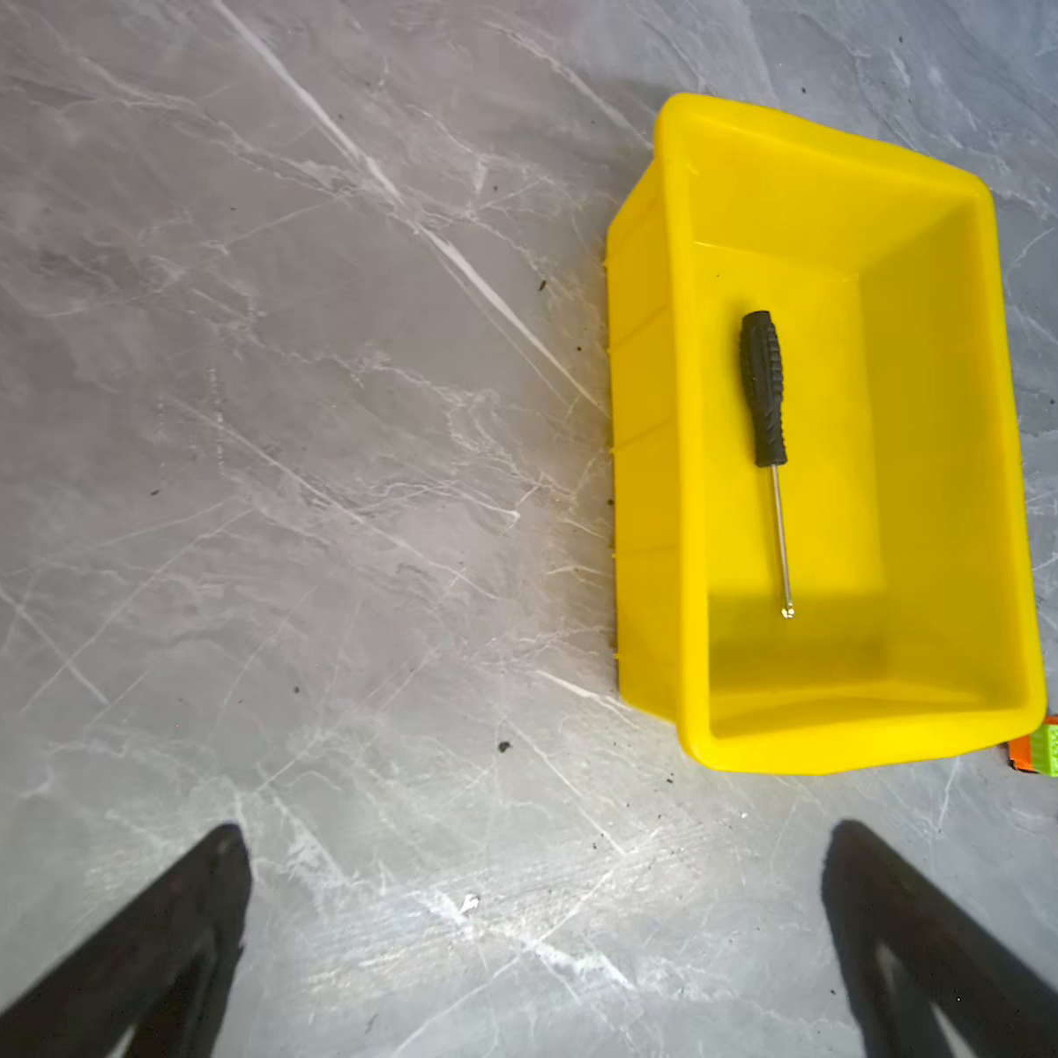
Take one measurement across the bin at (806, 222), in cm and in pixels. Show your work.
Real span ≈ 24.9 cm
Opposite edges: (815, 125), (834, 771)
Span in pixels = sqrt((834 - 815)^2 + (771 - 125)^2) = 646 px
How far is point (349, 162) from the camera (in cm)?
26.5
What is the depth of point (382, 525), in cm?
25.2
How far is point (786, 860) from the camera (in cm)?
29.4
